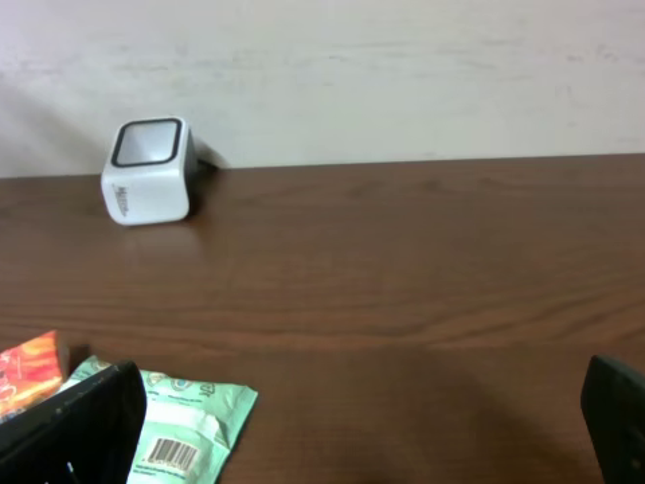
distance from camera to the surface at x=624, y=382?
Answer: 77 mm or so.
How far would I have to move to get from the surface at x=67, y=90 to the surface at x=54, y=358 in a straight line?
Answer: The distance is about 427 mm.
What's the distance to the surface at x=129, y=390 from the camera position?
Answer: Approximately 92 mm.
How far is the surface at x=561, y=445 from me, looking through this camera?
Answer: It's roughly 242 mm from the lens.
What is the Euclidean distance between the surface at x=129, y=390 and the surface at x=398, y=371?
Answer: Roughly 235 mm in a straight line.
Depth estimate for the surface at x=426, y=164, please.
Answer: 593 mm, roughly.
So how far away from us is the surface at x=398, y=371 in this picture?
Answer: About 299 mm.
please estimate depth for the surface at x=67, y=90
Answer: The depth is 590 mm.
